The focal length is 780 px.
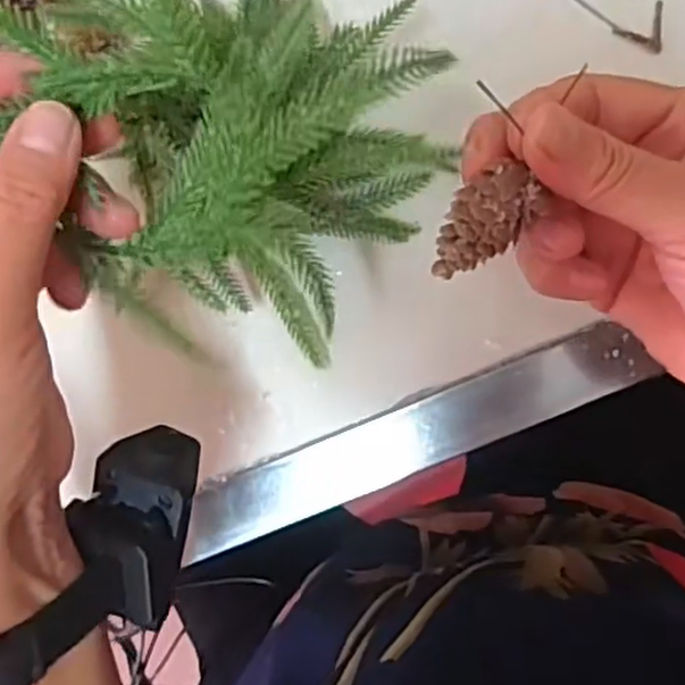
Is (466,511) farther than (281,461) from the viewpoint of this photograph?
Yes

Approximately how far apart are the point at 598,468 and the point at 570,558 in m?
0.16

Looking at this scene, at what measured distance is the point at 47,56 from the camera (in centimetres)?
19.8

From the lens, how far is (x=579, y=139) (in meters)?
0.20

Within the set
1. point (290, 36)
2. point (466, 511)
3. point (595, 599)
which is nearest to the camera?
point (290, 36)

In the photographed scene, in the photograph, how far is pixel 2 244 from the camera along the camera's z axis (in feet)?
0.62

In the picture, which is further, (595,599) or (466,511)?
(466,511)

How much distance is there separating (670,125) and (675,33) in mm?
133

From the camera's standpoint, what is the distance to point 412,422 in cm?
34.8

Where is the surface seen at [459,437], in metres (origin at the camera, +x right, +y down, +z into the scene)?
(0.051, 0.042, 0.347)

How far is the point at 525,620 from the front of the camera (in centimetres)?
32.2

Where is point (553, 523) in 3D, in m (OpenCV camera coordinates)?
(0.104, 0.088, 0.389)

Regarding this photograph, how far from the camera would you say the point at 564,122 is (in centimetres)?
20.2

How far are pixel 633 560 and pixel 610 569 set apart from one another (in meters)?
0.02

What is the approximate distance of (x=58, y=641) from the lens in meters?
0.23

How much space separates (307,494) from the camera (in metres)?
0.35

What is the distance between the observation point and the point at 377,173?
0.33 metres

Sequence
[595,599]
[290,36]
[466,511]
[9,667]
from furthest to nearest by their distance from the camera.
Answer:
1. [466,511]
2. [595,599]
3. [290,36]
4. [9,667]

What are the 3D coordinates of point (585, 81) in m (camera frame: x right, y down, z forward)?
(0.071, -0.077, 0.228)

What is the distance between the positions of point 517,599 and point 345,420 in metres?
0.10

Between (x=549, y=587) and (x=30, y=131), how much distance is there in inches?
10.32
